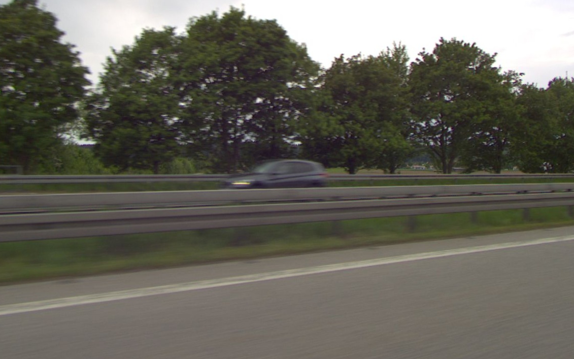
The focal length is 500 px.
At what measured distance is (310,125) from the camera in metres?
31.8

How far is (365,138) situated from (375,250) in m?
27.0

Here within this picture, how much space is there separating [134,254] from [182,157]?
23.8 m

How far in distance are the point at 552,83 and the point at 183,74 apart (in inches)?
1764

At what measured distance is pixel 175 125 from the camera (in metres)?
28.7

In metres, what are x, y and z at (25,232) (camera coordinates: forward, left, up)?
(5.85, 3.18, -0.63)

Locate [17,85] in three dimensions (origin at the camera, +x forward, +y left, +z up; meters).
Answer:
(24.43, 13.90, 4.64)

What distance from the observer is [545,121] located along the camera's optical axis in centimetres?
4796

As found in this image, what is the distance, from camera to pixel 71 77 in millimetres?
24676

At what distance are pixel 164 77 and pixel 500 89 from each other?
92.0 ft

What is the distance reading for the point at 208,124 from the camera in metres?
33.3

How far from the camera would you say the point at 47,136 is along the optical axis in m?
24.3

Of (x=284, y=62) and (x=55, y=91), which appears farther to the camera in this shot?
(x=284, y=62)

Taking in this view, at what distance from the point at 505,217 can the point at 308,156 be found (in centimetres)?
3025

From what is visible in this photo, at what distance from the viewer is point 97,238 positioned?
6296 mm

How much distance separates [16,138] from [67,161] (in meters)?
47.5

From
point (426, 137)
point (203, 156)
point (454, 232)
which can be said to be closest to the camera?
point (454, 232)

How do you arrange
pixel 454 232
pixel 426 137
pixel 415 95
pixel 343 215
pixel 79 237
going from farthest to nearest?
1. pixel 426 137
2. pixel 415 95
3. pixel 454 232
4. pixel 343 215
5. pixel 79 237

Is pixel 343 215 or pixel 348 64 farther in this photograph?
pixel 348 64

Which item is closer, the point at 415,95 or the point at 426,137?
the point at 415,95

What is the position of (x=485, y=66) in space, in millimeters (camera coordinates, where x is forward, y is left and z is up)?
(43971, -16788, 9326)

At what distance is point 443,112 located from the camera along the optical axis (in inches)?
1590

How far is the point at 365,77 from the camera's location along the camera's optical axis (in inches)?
1448
